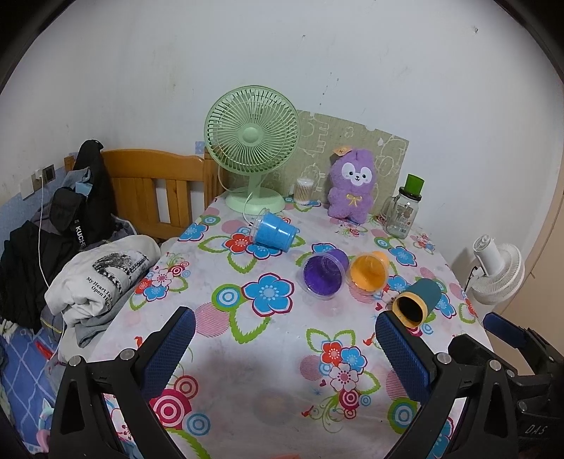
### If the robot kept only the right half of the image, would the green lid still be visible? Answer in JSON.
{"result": "yes"}

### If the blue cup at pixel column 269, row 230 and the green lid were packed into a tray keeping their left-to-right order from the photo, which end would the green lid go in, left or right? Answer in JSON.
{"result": "right"}

